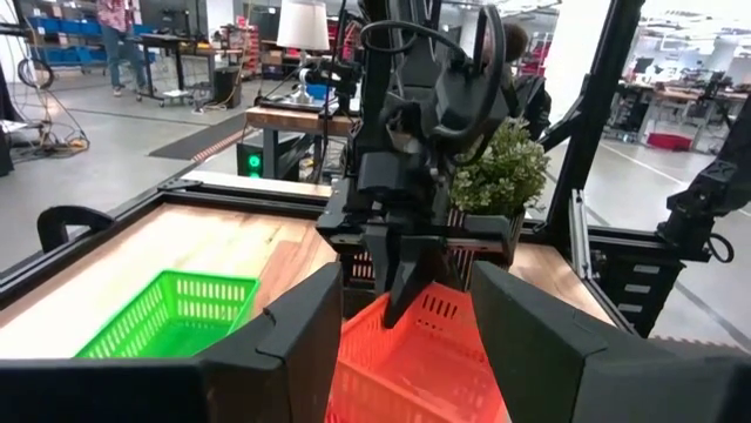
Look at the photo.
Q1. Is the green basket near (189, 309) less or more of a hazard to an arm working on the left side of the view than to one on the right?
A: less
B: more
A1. B

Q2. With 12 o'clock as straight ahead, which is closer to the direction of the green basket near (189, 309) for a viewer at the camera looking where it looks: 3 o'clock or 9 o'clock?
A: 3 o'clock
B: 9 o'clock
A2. B

